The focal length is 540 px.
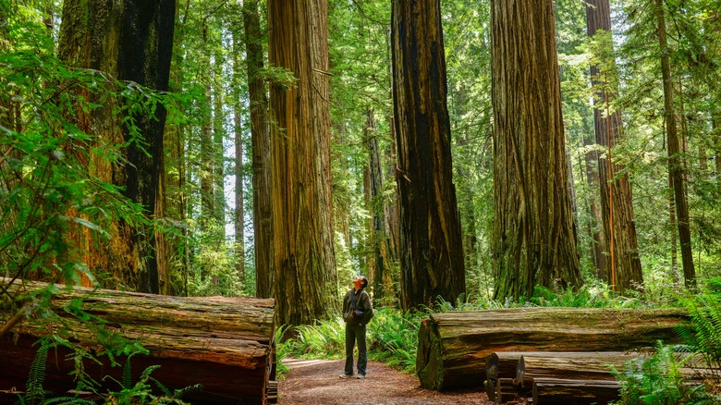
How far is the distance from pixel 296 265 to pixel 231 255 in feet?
48.0

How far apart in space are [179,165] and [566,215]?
9.22 meters

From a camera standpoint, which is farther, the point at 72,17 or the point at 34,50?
the point at 72,17

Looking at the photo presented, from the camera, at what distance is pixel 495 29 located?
952cm

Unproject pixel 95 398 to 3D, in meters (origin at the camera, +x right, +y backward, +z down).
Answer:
(-1.83, -3.73, 1.36)

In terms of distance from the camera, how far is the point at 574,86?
16.8 meters

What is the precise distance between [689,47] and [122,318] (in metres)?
11.6

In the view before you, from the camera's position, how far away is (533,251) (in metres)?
8.70

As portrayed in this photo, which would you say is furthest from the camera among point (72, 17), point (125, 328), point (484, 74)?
point (484, 74)

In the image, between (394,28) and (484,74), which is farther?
(484,74)

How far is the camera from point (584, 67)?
55.8 feet

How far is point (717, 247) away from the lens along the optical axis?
11875 mm

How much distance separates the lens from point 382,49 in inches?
738

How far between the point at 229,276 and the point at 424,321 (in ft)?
51.5

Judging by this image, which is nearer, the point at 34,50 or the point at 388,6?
the point at 34,50

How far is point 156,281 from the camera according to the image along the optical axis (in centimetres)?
605

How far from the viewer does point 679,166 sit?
34.0 feet

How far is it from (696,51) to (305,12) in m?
7.98

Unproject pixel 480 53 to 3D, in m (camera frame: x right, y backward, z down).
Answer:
(4.30, -19.38, -5.36)

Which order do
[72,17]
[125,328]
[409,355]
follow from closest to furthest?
1. [125,328]
2. [72,17]
3. [409,355]

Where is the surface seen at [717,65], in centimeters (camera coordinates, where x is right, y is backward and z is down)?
(675, -1020, -259)

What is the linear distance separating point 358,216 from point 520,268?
39.6 feet

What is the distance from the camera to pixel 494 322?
239 inches
